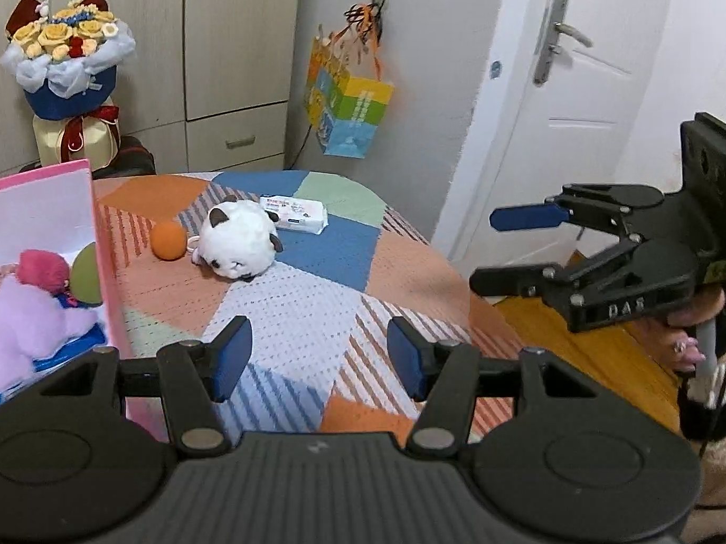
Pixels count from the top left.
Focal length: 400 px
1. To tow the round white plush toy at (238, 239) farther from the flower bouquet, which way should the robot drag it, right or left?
right
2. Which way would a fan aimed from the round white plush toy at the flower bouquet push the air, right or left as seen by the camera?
left
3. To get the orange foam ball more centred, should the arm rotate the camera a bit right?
no
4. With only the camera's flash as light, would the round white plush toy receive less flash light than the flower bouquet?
no
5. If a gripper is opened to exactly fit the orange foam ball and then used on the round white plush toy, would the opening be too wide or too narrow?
too narrow
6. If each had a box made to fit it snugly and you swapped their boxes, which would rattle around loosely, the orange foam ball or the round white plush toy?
the orange foam ball
